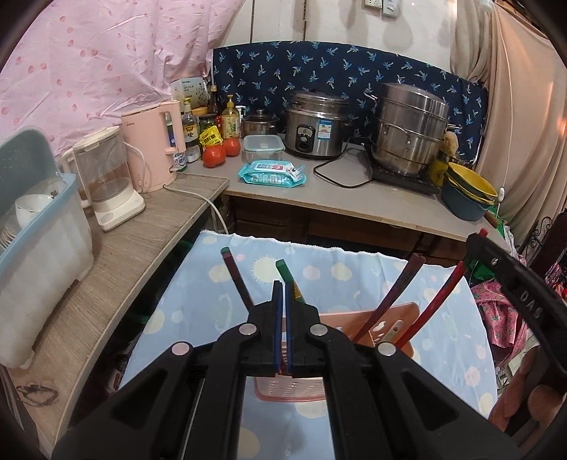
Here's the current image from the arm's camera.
- Looking at this photo, what's the depth of pixel <125, 247>? (Unit: inches)
- I'd say 14.7 inches.
- Distance of pixel <270, 367> from the lens? (Unit: inches)
- Somewhere near 2.5 inches.
- Who's closer to the camera, pixel <134, 339> or pixel <333, 350>?
- It looks like pixel <333, 350> is nearer.
- How far away from the viewer does pixel <226, 149> sit? (Unit: inches)
- About 31.1 inches.
- Tell me if pixel <349, 170> is nearer to the camera than 20 inches.
- no
- How far off is pixel <161, 96> from whoever took this picture? (Unit: inches)
- It's roughly 26.6 inches from the lens.
